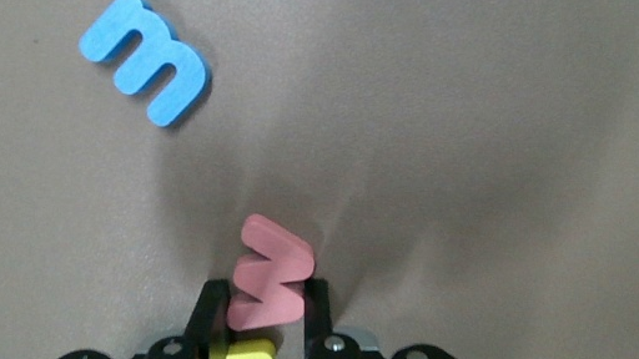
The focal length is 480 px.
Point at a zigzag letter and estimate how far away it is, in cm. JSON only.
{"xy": [271, 278], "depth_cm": 14.8}
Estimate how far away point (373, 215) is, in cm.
15.3
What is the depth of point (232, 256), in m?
0.156
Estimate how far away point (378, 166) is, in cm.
15.1
